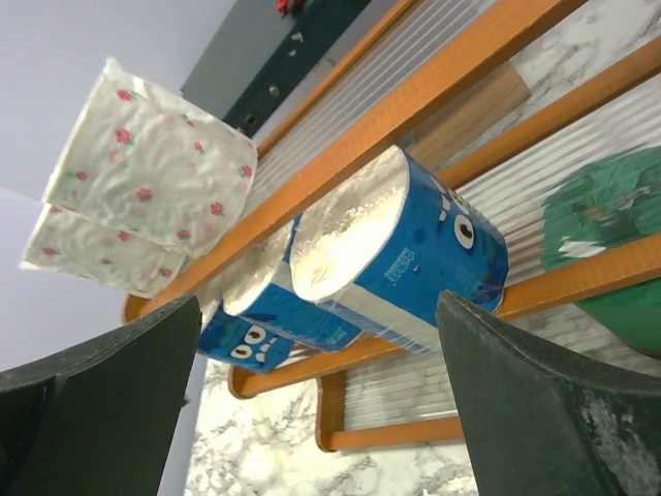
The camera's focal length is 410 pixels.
Where along the depth axis is point [51, 282], counting from the camera? Round it. Answer: 89 centimetres
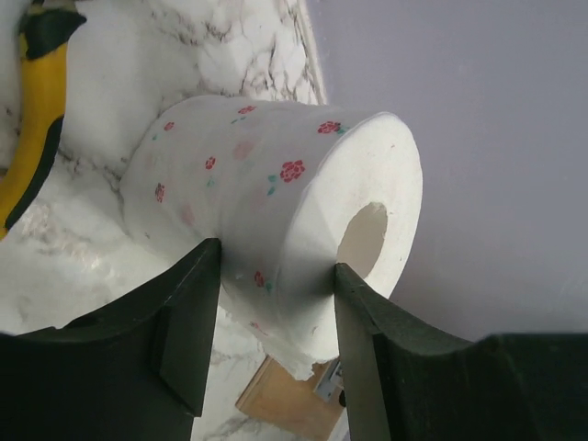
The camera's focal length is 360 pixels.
Where along the depth axis is point [198, 123], counting from the camera? Round it. Answer: 17 centimetres
